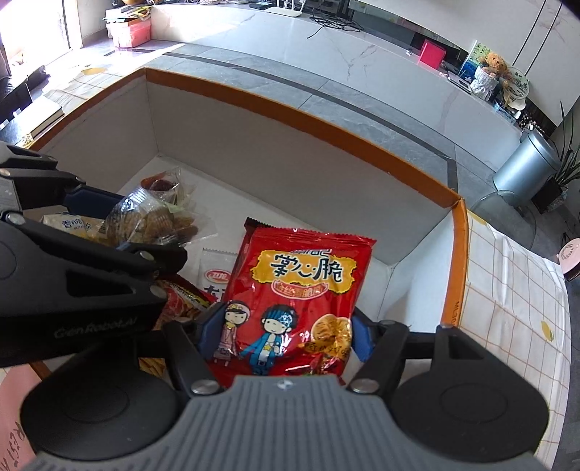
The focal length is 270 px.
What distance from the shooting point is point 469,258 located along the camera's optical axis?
27.4 centimetres

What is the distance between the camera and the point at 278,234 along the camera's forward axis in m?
0.157

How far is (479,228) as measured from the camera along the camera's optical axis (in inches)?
11.91

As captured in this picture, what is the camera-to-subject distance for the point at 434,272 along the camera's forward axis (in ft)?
0.510

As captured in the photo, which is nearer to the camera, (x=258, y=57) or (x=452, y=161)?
(x=452, y=161)

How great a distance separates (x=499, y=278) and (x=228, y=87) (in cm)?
36.6

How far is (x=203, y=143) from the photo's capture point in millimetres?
223

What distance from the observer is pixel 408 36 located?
106.4 cm

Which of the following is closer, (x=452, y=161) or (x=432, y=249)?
(x=432, y=249)

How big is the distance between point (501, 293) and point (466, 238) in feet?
0.699

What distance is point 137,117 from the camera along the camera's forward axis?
0.690 feet

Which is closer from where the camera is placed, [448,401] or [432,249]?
[448,401]

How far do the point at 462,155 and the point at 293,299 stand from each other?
4.717 ft

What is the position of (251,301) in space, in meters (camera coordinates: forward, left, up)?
(0.128, 0.018, -0.028)

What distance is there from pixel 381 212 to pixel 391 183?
0.095 ft

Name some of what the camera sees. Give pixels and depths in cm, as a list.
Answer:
- biscuit packet (152, 221): 14.0 cm
- box (290, 112): 16.7 cm
- white packet (216, 279): 20.4 cm

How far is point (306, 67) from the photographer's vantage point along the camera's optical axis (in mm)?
1250

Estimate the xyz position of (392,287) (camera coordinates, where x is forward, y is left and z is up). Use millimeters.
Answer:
(217, -89, -37)
